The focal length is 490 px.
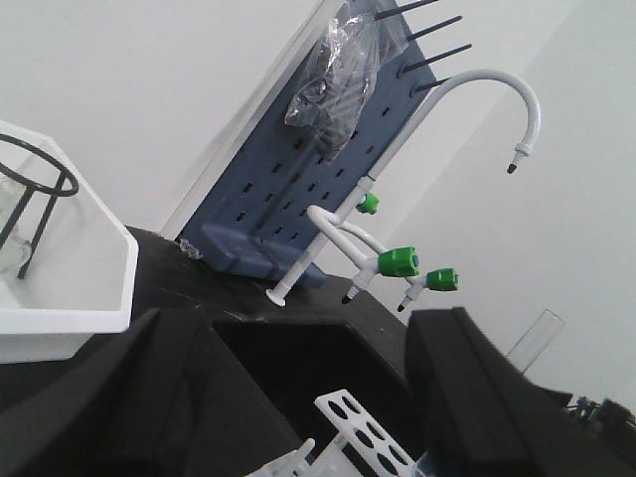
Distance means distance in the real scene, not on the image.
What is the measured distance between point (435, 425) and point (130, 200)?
2.315 feet

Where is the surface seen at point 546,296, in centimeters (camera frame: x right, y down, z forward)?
(61.3, 20.6, 126.3)

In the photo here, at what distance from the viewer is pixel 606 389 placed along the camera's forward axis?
1.171m

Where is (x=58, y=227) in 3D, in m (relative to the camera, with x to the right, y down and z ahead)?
(-0.231, 0.010, 0.457)

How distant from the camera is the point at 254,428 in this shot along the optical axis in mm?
519

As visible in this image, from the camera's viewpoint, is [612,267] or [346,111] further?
[612,267]

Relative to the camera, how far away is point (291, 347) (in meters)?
0.800

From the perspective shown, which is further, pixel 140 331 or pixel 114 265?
pixel 114 265

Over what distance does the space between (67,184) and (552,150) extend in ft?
4.043

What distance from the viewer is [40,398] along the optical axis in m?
0.078

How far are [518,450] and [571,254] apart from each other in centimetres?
134.7

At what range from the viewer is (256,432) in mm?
514

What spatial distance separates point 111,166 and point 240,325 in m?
0.289

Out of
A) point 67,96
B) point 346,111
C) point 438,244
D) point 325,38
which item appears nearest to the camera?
point 67,96

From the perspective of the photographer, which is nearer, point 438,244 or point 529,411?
point 529,411

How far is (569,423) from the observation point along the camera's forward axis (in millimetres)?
77

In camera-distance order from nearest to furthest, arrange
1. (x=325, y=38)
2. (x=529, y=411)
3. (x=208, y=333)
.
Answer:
1. (x=529, y=411)
2. (x=208, y=333)
3. (x=325, y=38)

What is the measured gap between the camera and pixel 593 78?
4.254ft

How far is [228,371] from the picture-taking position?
0.586 metres

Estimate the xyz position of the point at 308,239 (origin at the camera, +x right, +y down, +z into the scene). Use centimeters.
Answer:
(0.4, 5.4, 111.6)

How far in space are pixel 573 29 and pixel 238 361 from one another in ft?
4.208

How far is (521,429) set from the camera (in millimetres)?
74

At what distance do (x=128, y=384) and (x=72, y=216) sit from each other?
41.2 centimetres
